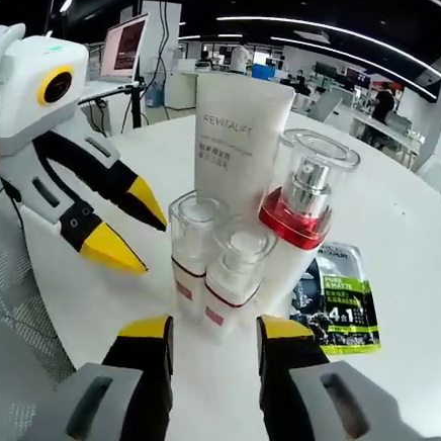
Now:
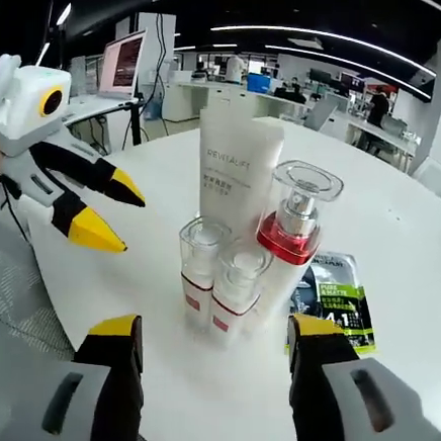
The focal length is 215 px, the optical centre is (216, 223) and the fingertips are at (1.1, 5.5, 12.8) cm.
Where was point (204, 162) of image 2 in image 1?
[201, 130]
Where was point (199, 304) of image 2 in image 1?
[191, 293]
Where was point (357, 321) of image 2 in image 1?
[362, 317]
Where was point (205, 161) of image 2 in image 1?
[202, 128]
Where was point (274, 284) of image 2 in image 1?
[277, 272]
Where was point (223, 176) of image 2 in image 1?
[220, 144]
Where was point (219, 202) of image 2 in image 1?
[216, 175]
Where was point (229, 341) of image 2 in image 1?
[224, 335]
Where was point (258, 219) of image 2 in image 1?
[261, 195]
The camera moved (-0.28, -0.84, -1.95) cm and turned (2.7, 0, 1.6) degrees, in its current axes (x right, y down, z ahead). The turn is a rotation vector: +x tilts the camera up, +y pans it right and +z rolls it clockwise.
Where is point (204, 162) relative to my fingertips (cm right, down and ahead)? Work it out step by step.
Match in image 1: (201, 130)
Lens distortion: too large to triangulate
Estimated depth ≈ 14.0 cm
Right of the camera = (x - centre x) × depth / focal length = (204 - 216) × 14.0 / 215 = -0.8 cm
Down from the camera = (y - centre y) × depth / focal length = (162 - 223) × 14.0 / 215 = -4.0 cm
From the fingertips = (right, down, depth) - fingertips = (-0.8, -4.0, 14.0) - (1.1, 5.5, 12.8) = (-1.9, -9.5, 1.2) cm
Is that point where the fingertips would close? no
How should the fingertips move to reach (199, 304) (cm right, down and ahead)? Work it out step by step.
Match in image 1: (191, 293)
Lens distortion: small
Without the rotation = (191, 293) rotated by (-2.7, 0, -1.6) degrees = (193, 305)
Parallax in x = 193 - 199 = -6 px, too small to triangulate
Estimated depth ≈ 16.1 cm
Right of the camera ≈ -1.3 cm
Down from the camera ≈ 6.5 cm
From the fingertips = (right, down, depth) - fingertips = (-1.3, 6.5, 16.1) - (1.1, 5.5, 12.8) = (-2.4, 1.0, 3.3) cm
Is that point where the fingertips would close? no
